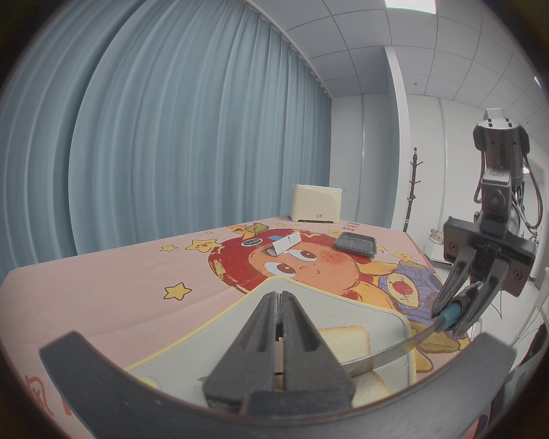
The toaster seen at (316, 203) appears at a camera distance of 62.0 cm.
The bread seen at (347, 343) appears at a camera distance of 8.7 cm.
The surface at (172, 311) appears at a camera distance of 12.9 cm.
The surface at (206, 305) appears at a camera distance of 15.0 cm.
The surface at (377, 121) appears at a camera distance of 204.0 cm.
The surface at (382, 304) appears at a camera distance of 15.6 cm.
